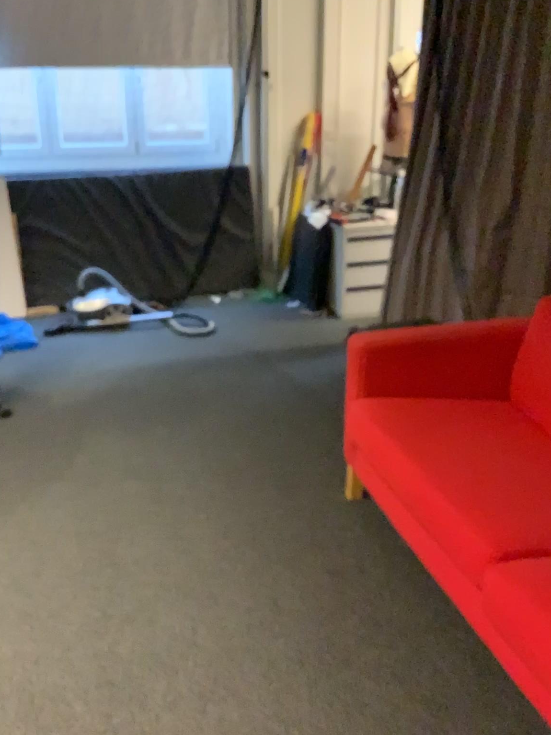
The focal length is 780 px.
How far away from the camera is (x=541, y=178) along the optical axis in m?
3.23

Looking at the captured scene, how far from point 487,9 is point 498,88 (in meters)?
0.37

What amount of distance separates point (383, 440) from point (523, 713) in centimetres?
83

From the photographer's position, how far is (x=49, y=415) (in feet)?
11.8

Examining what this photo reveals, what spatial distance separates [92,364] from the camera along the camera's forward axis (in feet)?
13.8

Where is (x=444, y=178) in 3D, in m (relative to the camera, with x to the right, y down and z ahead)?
(0.81, -0.91, 3.73)

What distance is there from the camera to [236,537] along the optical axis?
266cm

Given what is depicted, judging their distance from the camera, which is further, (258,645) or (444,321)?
(444,321)

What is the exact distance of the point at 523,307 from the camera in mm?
3417

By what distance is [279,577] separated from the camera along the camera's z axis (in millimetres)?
2452

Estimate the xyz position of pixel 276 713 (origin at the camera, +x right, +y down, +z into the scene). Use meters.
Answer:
(0.00, 0.85, 1.94)

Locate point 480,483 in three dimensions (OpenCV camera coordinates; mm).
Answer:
(567, 320, 2170)

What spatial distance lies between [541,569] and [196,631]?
964 millimetres

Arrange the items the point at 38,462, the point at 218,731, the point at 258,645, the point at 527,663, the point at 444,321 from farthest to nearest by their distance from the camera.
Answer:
the point at 444,321 > the point at 38,462 > the point at 258,645 > the point at 218,731 > the point at 527,663

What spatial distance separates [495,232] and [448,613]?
5.99 ft

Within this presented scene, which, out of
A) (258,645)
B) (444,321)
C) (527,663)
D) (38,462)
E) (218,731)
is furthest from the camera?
(444,321)

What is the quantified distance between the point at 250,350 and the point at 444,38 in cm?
190

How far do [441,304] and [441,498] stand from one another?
6.12ft

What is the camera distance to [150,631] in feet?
7.27

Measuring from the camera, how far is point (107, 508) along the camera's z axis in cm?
282

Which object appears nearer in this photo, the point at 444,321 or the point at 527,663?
the point at 527,663

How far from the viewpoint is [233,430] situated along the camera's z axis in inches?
136
